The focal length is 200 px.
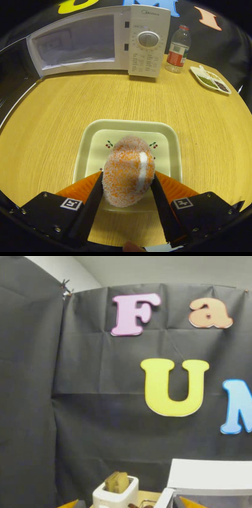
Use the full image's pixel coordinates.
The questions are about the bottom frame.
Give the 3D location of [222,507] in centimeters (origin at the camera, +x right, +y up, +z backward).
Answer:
(38.0, -53.0, -52.1)

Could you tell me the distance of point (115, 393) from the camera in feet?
3.337

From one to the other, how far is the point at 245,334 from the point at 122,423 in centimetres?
91.5

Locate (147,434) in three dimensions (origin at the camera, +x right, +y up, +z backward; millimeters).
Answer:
(113, -306, -956)

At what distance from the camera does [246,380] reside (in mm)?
892

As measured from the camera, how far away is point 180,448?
91.6 cm

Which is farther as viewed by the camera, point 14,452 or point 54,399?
point 54,399

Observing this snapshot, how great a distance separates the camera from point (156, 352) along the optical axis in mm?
1030

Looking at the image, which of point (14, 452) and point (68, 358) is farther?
point (68, 358)

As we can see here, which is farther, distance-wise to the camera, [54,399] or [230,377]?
[54,399]

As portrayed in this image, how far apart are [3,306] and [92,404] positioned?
0.767 meters

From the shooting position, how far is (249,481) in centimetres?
47.3

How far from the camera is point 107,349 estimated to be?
42.51 inches

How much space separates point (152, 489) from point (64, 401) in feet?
2.465

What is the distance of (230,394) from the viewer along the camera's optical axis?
0.898 m

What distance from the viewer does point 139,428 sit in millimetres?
967

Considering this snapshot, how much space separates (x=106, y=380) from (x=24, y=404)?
452 mm

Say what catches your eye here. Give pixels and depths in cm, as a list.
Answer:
- toaster (115,499): 54.0 cm
- microwave (226,490): 44.6 cm
